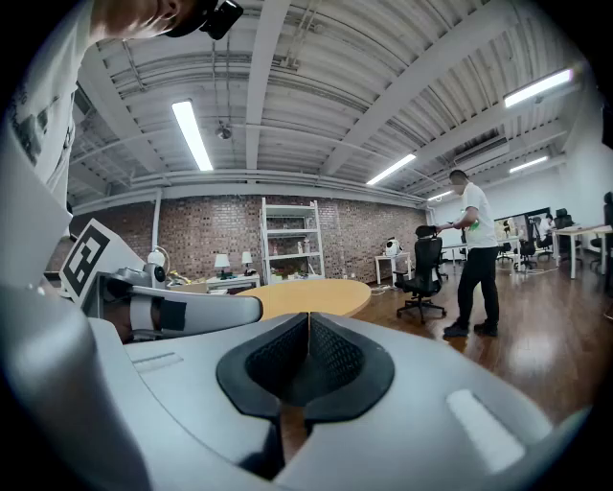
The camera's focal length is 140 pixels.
real distance the spot at pixel (301, 260) to the spot at pixel (294, 135) (metres): 2.37
the spot at pixel (224, 198) to the spot at pixel (180, 216) straight line (metres): 0.97
distance camera to the spot at pixel (294, 135) (metres): 2.10
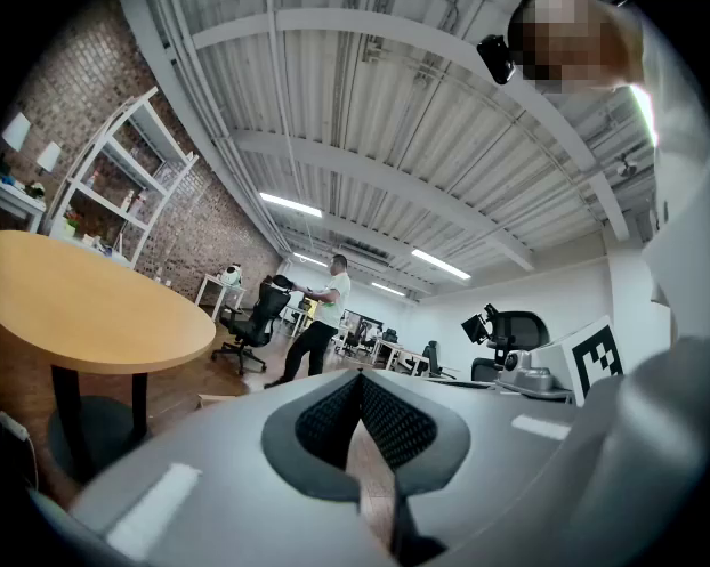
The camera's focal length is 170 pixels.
real distance the spot at pixel (443, 277) to the spot at pixel (322, 337) (metres): 4.19
the spot at pixel (267, 372) to the spot at pixel (368, 350) straight line (metres): 4.35
distance camera to the spot at pixel (368, 350) (metres): 5.74
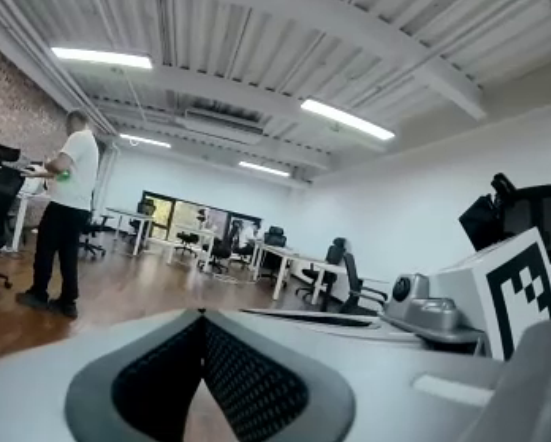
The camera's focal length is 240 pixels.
real distance the spot at pixel (176, 265) to the spot at pixel (181, 54) (metres): 3.50
the spot at pixel (322, 34) to the spot at pixel (243, 89) straight line (metres): 1.35
distance camera to the spot at pixel (181, 54) (metres): 2.40
